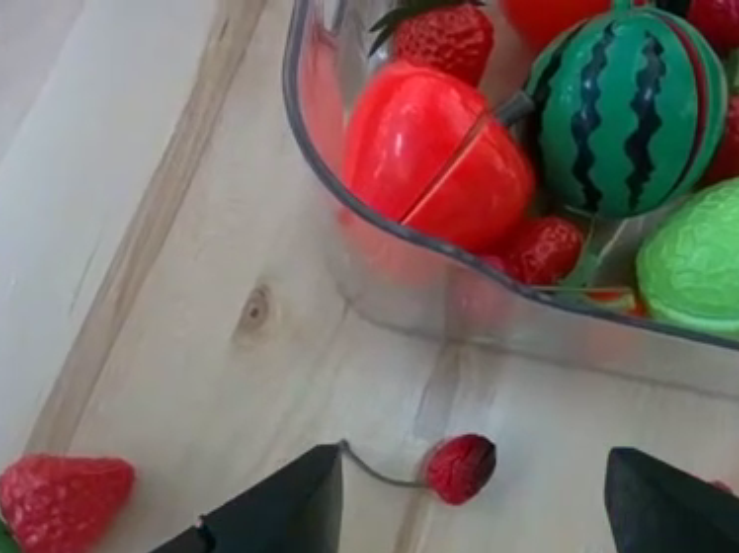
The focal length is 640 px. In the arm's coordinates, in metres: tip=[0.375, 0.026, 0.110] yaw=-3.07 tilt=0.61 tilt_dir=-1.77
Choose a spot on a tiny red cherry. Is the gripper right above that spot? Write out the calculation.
Tiny red cherry: pixel (459, 469)
Spot straight below the gripper: (395, 494)
Error right in the picture ≈ 0.018 m
Error up in the picture ≈ 0.008 m
Picture right, in the arm's axes = (cos(yaw), sin(yaw)) = (cos(-3.07), sin(-3.07)) = (-0.997, -0.072)
Picture up, in the arm's axes = (-sin(yaw), cos(yaw)) = (0.072, -0.997)
Move = error right × picture right + error up × picture up = 0.018 × (-0.997, -0.072) + 0.008 × (0.072, -0.997) = (-0.017, -0.009) m
Goal = tip + move = (0.375, 0.026) + (-0.017, -0.009) = (0.358, 0.017) m
Length of the move = √((-0.017)² + (-0.009)²) = 0.019 m
Lined up (within 0.02 m)? 0.019 < 0.02, so yes
